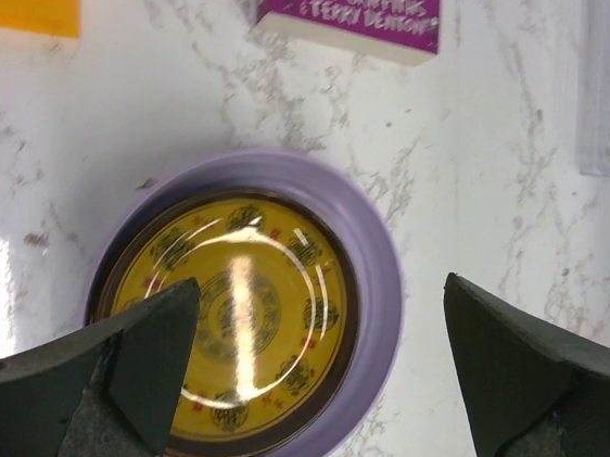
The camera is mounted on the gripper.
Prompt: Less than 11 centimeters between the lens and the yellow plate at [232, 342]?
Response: No

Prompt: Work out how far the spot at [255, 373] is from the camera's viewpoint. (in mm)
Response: 254 millimeters

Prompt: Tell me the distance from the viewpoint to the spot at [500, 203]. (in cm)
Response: 37.7 centimeters

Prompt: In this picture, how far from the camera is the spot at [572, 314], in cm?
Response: 43.6 centimeters

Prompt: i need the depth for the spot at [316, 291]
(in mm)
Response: 267 millimeters

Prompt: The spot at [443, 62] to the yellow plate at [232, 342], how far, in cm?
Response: 26.8 centimeters

